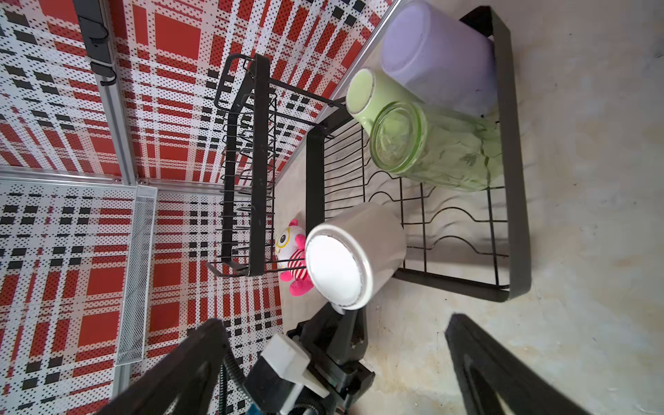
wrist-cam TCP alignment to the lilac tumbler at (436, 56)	9.4 cm right, then 10.6 cm up
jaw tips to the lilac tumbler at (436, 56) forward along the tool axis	19.1 cm
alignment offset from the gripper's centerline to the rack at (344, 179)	2.0 cm right, then 10.1 cm down
